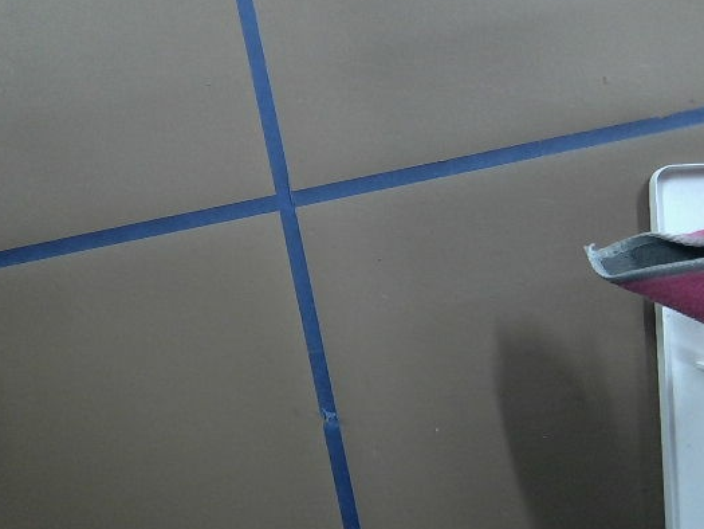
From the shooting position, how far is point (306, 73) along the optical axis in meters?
0.390

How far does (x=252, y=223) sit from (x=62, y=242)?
0.118m

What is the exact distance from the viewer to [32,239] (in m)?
0.384

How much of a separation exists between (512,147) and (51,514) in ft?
1.189

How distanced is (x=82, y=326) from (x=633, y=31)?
38.9 centimetres

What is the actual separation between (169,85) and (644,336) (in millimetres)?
332

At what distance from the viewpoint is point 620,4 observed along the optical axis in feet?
1.291

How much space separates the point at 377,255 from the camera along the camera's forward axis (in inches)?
15.19

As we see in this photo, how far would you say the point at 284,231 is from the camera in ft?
1.266

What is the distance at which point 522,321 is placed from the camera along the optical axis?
0.385m

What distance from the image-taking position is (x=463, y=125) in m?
0.389

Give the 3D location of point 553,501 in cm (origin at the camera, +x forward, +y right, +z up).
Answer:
(38.1, 12.3, -14.5)

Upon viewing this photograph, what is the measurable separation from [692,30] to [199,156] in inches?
12.56

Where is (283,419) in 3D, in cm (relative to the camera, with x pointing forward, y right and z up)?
(38.1, -4.2, -9.5)

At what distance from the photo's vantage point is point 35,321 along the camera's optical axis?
1.253ft

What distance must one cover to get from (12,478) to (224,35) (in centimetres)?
30.2

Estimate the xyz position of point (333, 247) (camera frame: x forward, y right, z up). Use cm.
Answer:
(38.6, -1.2, 1.0)

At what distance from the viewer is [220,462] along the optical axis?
1.246 ft
